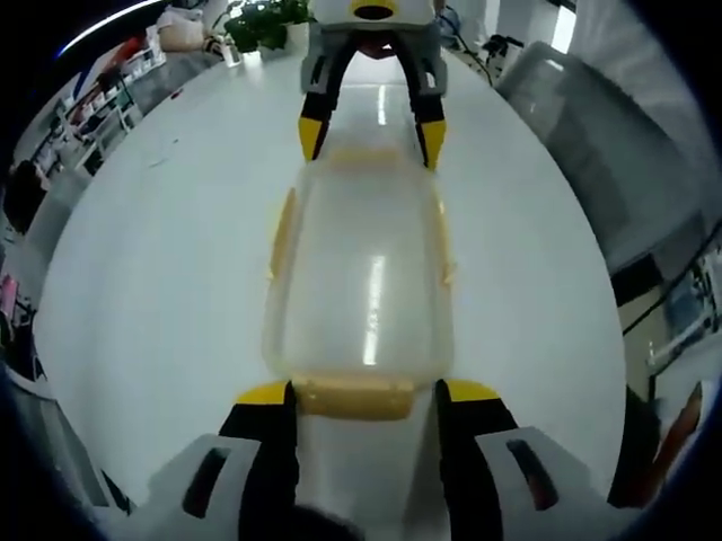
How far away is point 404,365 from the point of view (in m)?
0.13

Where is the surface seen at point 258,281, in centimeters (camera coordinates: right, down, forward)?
(-7.4, 0.7, 15.2)

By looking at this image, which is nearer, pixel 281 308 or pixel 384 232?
pixel 281 308

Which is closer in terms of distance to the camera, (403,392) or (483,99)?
(403,392)

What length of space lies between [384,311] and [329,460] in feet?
0.32

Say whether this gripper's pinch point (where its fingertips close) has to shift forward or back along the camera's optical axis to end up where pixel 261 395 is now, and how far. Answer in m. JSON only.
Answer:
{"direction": "back", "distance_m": 0.037}

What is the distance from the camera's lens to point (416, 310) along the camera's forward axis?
0.469ft

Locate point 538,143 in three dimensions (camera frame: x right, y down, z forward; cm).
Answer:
(24.7, -18.5, 24.2)

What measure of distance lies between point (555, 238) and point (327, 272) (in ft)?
0.66

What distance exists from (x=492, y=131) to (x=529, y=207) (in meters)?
0.14

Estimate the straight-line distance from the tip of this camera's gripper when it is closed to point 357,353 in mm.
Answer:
9

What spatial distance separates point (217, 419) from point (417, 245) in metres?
0.18

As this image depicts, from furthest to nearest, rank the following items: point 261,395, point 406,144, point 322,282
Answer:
point 406,144
point 322,282
point 261,395

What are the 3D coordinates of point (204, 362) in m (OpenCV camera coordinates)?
(-0.110, 0.061, 0.126)

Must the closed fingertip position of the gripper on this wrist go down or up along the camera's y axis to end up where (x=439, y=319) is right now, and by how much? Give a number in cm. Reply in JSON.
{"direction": "up", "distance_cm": 2.1}

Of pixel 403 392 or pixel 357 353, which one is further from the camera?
pixel 357 353

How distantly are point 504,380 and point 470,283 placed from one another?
0.226ft

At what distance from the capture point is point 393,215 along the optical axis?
175mm

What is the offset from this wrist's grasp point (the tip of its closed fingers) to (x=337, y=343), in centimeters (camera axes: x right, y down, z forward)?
(-1.5, -0.9, 1.0)

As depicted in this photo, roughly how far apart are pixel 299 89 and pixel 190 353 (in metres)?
0.41

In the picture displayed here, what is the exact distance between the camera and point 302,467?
100mm

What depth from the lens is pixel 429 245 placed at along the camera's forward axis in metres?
0.16

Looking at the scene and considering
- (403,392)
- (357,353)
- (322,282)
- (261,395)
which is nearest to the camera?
(261,395)

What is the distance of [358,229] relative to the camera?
17.0cm

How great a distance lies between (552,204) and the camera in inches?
7.34

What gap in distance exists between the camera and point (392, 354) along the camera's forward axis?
0.431 ft

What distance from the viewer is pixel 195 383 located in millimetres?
119
